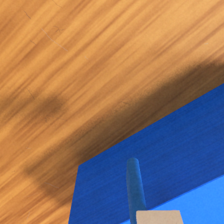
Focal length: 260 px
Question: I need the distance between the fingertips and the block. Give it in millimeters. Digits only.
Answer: 85

